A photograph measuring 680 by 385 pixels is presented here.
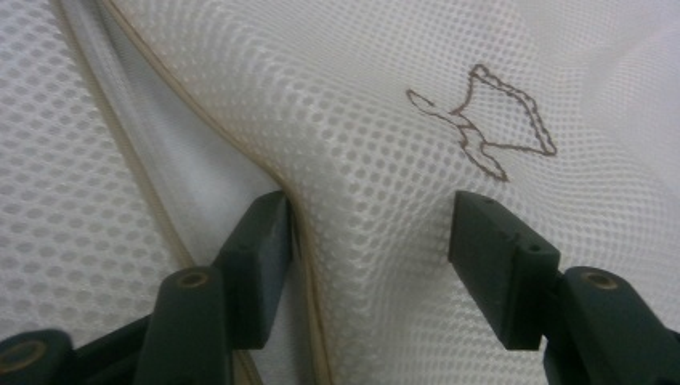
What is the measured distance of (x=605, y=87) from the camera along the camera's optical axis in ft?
0.653

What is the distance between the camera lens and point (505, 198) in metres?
0.117

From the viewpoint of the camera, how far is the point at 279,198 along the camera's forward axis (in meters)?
0.086

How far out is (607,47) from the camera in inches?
8.33

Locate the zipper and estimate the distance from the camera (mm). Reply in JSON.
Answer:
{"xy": [310, 268], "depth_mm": 88}

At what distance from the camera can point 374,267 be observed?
8.4 cm

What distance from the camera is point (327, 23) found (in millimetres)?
132

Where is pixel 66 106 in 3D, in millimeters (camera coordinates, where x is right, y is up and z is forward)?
(-63, 20, 80)

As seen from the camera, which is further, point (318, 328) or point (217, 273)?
point (318, 328)

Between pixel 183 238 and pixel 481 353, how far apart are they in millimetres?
91

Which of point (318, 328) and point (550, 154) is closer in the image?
point (318, 328)

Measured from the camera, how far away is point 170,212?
8.3 centimetres

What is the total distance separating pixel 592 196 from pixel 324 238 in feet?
0.446

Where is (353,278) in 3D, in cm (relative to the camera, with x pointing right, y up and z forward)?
(0.3, -2.0, 8.3)

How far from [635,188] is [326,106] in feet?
0.541

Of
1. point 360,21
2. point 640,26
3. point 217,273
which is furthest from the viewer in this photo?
point 640,26

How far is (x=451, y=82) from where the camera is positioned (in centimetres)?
15.1

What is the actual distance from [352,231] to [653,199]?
16.8cm
